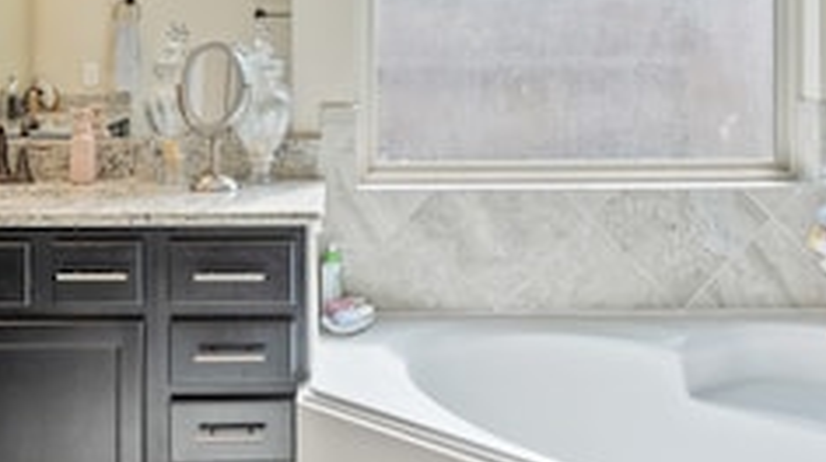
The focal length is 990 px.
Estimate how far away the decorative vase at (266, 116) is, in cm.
248.2
